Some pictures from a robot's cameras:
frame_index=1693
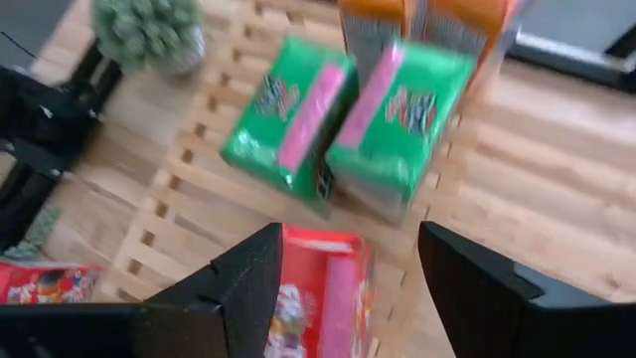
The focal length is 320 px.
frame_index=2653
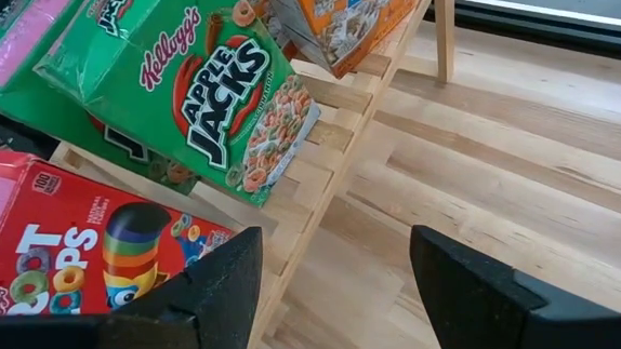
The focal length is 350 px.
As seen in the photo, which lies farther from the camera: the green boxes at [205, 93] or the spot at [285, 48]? The farther one is the spot at [285, 48].
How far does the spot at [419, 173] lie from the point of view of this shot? About 36.4 centimetres from the camera.
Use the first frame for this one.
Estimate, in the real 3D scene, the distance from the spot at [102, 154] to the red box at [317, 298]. My estimate is 53.6 centimetres.
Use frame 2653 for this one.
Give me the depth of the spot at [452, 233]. Roughly 33.3 centimetres.
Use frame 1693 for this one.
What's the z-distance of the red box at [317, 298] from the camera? About 12.9 centimetres.
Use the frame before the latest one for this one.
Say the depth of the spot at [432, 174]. The spot at [432, 174] sits about 25.5 centimetres away.
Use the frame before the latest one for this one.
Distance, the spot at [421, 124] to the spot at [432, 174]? About 12.6 centimetres.
